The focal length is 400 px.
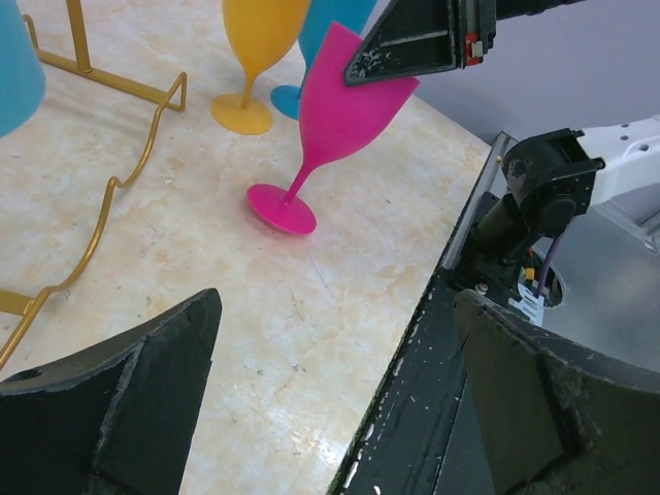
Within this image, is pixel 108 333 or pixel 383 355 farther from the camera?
pixel 383 355

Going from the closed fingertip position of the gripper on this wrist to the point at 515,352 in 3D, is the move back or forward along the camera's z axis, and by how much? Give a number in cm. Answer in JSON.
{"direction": "back", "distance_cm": 5.1}

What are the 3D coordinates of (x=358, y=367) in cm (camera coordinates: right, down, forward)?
(1.9, 10.0, 33.7)

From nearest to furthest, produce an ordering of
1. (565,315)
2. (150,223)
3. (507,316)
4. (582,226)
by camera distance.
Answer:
(507,316) < (150,223) < (565,315) < (582,226)

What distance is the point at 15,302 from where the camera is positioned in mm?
227

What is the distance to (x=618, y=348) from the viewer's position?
468 millimetres

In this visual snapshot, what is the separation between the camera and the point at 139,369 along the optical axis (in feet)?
0.297

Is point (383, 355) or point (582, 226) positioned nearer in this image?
point (383, 355)

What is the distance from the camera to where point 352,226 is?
17.14 inches

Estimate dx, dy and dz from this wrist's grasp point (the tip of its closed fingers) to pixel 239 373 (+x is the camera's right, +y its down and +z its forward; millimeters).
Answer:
(-72, 74, 149)

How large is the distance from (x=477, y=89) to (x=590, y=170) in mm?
385

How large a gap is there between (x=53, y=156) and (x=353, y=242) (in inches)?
11.26

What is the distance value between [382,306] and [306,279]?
7.7 centimetres

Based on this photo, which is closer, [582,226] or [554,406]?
[554,406]

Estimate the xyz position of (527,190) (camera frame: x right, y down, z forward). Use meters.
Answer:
(0.183, -0.055, 0.382)

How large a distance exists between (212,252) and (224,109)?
8.05 inches

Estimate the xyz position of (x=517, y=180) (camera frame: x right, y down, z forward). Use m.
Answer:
(0.181, -0.067, 0.398)

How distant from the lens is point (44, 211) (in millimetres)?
317

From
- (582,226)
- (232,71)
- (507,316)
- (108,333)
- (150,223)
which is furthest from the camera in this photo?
(582,226)

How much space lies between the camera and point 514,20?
0.601 meters

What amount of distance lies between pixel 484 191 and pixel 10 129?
21.41 inches

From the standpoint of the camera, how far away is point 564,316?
0.469 metres

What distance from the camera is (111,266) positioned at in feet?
1.020

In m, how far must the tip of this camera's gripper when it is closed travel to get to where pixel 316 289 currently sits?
0.222

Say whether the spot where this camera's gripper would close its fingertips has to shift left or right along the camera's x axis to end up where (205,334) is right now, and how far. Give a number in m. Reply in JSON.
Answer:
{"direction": "left", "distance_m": 0.044}

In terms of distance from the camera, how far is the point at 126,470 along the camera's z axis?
85 mm

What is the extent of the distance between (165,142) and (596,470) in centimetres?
42.9
